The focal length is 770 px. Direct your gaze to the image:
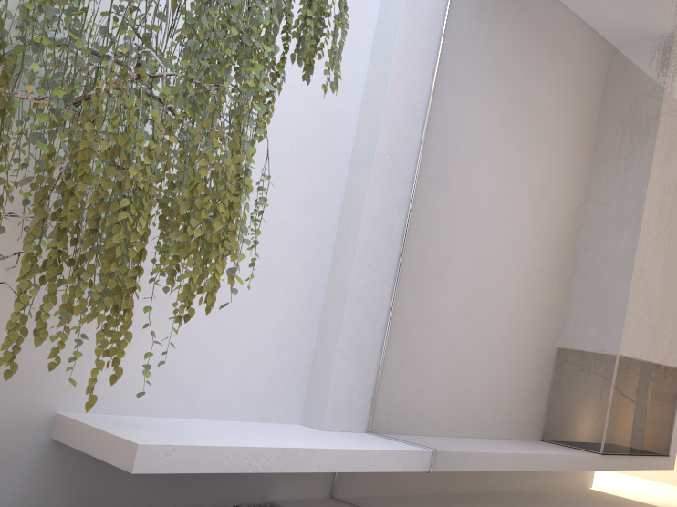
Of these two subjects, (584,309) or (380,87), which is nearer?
(584,309)

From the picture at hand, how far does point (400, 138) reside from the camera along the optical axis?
13.5 ft

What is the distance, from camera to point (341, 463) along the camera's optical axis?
330cm

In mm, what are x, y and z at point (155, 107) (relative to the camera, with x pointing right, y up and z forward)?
(-383, 306, 1823)

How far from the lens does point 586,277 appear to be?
319cm

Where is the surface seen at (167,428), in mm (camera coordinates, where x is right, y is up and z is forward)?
(-659, -705, 3247)

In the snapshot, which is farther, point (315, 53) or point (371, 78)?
point (371, 78)

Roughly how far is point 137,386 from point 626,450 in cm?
208

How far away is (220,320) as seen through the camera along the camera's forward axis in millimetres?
3725

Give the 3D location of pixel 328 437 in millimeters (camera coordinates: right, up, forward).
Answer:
(-36, -862, 3639)

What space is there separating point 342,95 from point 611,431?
7.28 ft

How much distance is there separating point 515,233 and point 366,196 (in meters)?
0.83

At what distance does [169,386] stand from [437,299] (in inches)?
50.8

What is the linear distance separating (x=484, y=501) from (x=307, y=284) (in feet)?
4.66

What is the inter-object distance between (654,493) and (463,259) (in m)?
1.52

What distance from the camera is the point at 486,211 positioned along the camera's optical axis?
12.3 ft

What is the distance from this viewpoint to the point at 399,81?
4.10m

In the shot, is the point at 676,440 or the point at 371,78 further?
the point at 371,78

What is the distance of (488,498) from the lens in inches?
131

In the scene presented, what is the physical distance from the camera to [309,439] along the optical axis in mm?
3448

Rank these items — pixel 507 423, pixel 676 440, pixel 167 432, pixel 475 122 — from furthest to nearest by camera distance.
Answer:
1. pixel 475 122
2. pixel 507 423
3. pixel 167 432
4. pixel 676 440

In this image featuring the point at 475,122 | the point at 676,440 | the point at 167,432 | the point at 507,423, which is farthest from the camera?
the point at 475,122

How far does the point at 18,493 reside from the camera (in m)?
3.22
